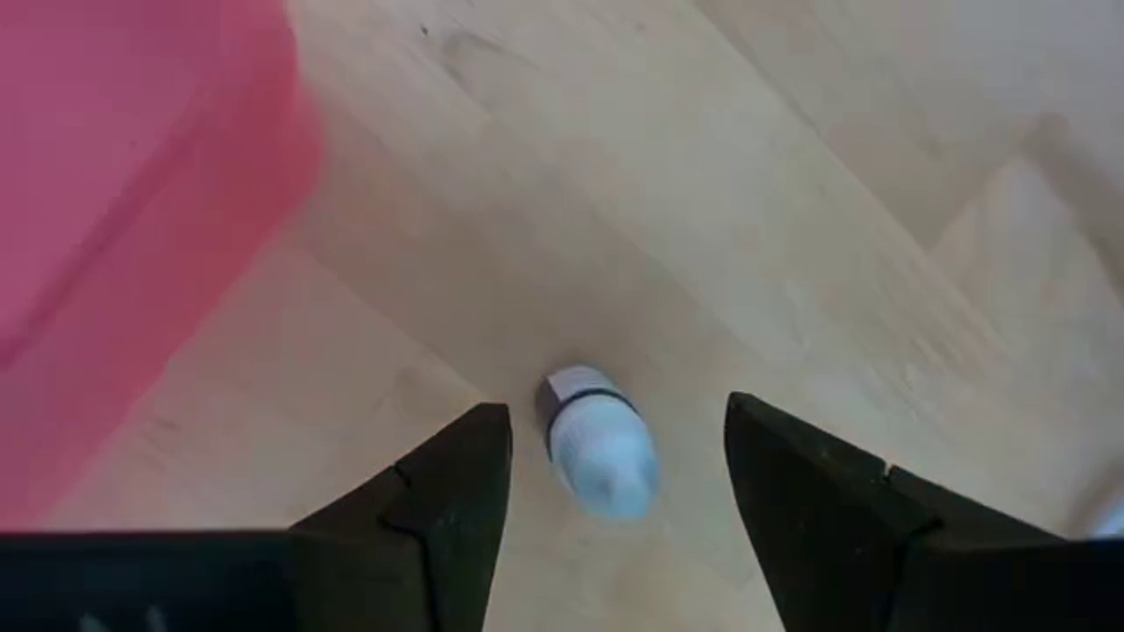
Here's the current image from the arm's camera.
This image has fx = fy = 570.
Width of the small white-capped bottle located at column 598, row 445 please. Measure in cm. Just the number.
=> 2.1
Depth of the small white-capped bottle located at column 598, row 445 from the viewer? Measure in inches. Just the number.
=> 4.2
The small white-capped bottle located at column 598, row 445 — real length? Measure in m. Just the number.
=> 0.035
